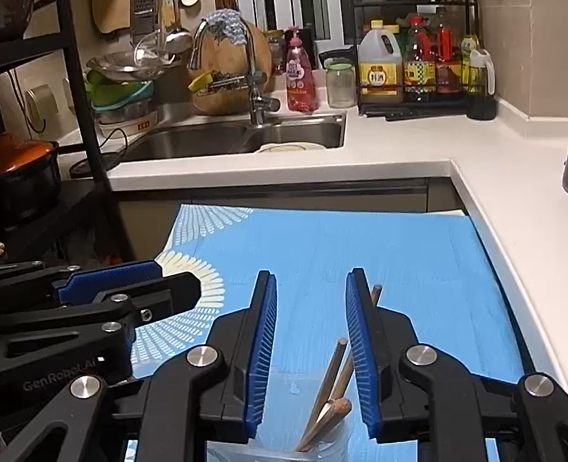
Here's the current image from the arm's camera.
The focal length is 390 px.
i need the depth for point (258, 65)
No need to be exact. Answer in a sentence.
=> The distance from the camera to point (258, 65) is 117 centimetres.
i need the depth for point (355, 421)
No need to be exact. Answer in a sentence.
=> The distance from the camera to point (355, 421) is 35 centimetres.
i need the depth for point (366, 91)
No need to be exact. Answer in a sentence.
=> The distance from the camera to point (366, 91) is 109 centimetres.
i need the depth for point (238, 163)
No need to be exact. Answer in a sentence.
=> The distance from the camera to point (238, 163) is 88 centimetres.
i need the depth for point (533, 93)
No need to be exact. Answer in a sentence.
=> The distance from the camera to point (533, 93) is 73 centimetres.
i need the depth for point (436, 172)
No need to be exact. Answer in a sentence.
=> The distance from the camera to point (436, 172) is 76 centimetres.
